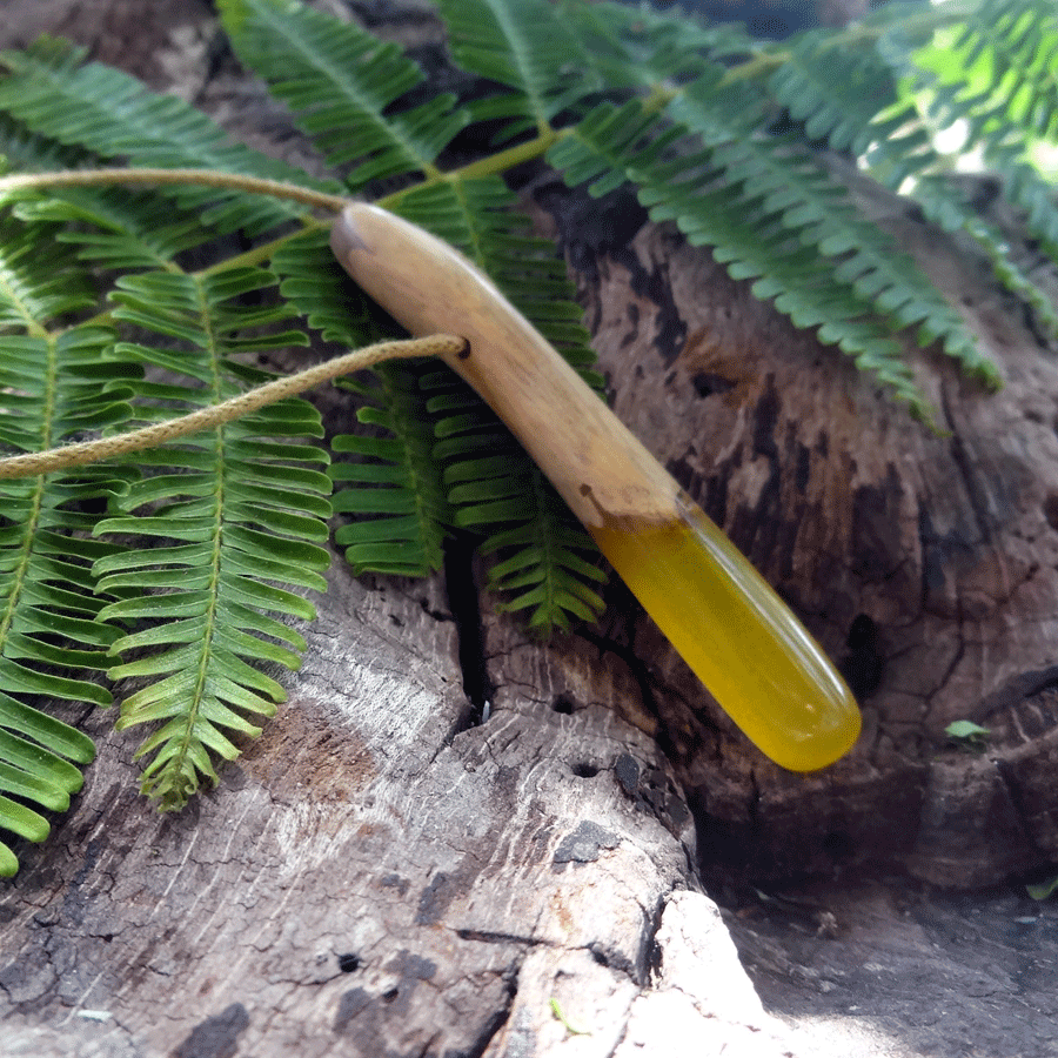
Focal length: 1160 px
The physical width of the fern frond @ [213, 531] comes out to 2.0 cm.
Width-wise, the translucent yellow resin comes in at 1.0 cm.
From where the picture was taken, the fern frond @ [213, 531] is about 9.9 cm away.
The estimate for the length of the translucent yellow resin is 2.6 cm.
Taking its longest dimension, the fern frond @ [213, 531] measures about 4.5 cm.
